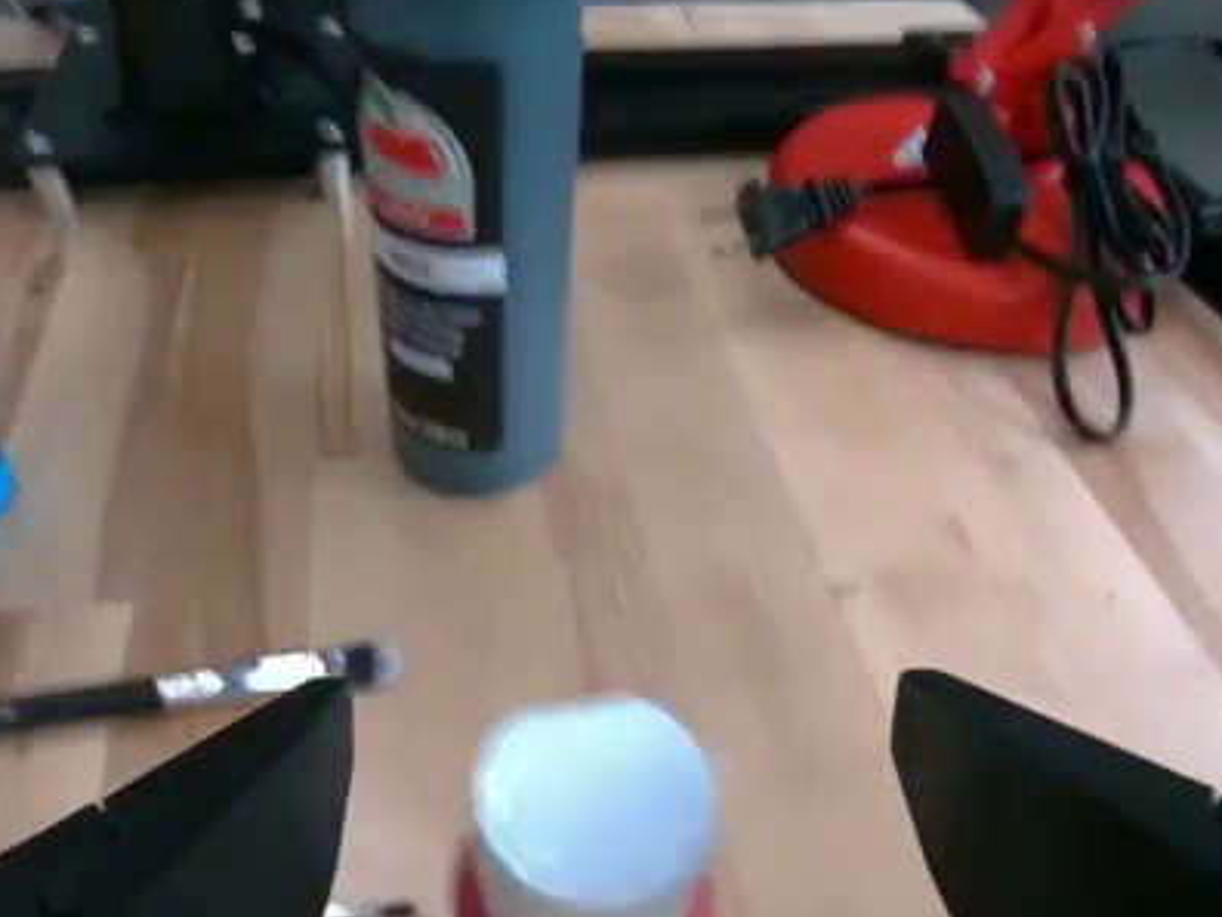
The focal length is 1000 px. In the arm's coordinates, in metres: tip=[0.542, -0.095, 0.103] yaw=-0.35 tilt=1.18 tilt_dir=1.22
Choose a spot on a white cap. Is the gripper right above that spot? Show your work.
White cap: pixel (594, 779)
Where the gripper would land: (642, 741)
Error right in the picture: about -0.006 m
Error up in the picture: about -0.005 m
Picture right, in the arm's axes = (cos(yaw), sin(yaw)) = (cos(-0.35), sin(-0.35)) = (0.939, -0.343)
Picture up, in the arm's axes = (-sin(yaw), cos(yaw)) = (0.343, 0.939)
Move = error right * picture right + error up * picture up = -0.006 * (0.939, -0.343) + (-0.005) * (0.343, 0.939) = (-0.007, -0.003) m
Target = tip + move = (0.542, -0.095) + (-0.007, -0.003) = (0.535, -0.098) m
Length of the move = sqrt((-0.007)^2 + (-0.003)^2) = 0.008 m
Lined up (within 0.02 m)? 0.008 < 0.02, so yes
